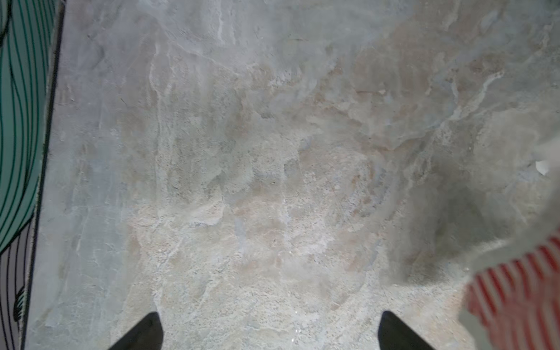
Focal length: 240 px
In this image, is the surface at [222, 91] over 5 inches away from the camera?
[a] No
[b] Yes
[b]
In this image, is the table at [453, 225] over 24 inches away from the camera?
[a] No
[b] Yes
[a]
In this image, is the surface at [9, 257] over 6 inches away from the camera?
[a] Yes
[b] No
[a]
